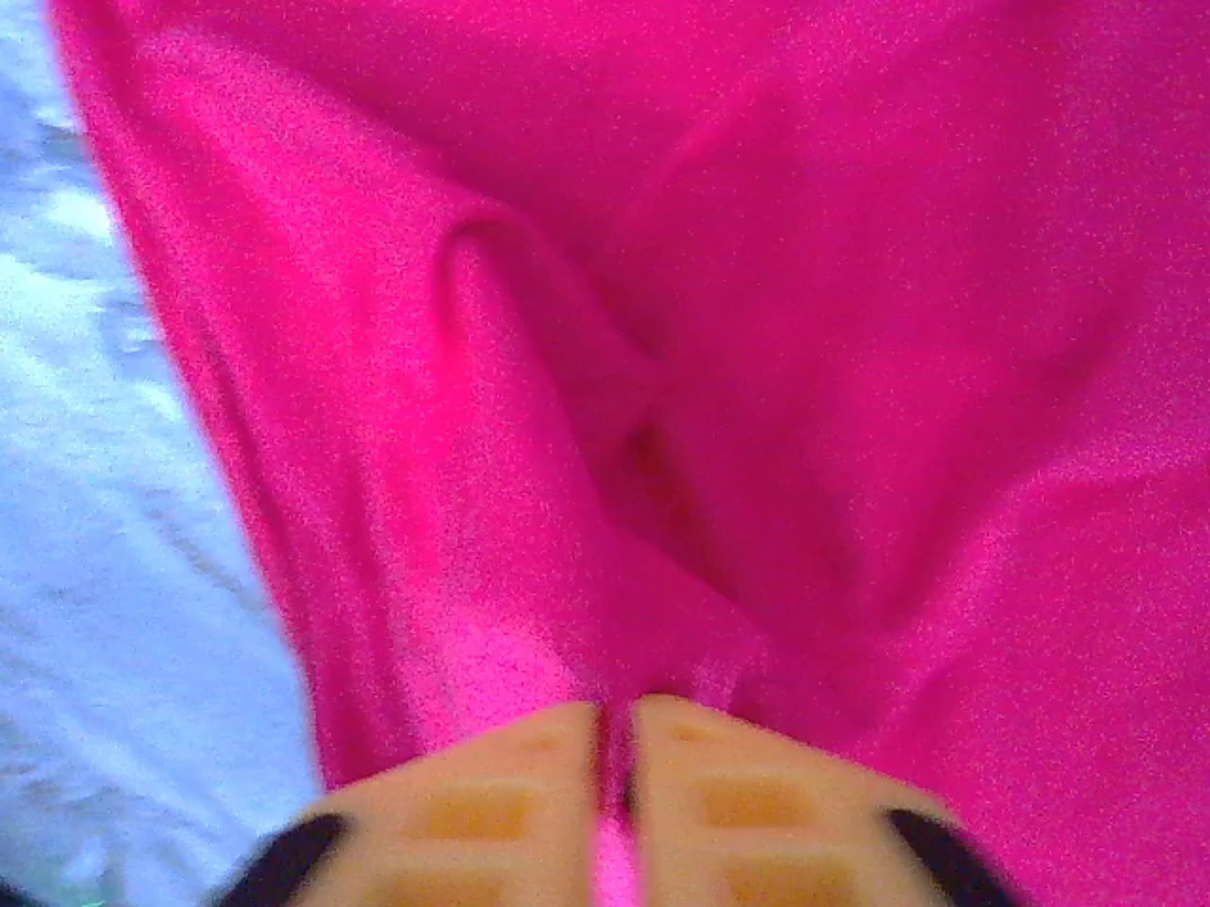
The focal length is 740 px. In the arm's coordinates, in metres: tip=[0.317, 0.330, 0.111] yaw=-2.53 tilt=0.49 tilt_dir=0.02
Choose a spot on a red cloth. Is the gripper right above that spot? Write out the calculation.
Red cloth: at (738, 358)
Going straight down, the gripper lands at: (763, 543)
Error right in the picture ≈ -0.006 m
Error up in the picture ≈ 0.043 m
Picture right, in the arm's axes = (cos(yaw), sin(yaw)) = (cos(-2.53), sin(-2.53)) = (-0.819, -0.574)
Picture up, in the arm's axes = (-sin(yaw), cos(yaw)) = (0.574, -0.819)
Move = error right * picture right + error up * picture up = -0.006 * (-0.819, -0.574) + 0.043 * (0.574, -0.819) = (0.030, -0.032) m
New position = tip + move = (0.317, 0.330) + (0.030, -0.032) = (0.347, 0.298) m
Distance to move = sqrt(0.030^2 + (-0.032)^2) = 0.044 m
Lined up (within 0.02 m)? 0.044 >= 0.02, so no
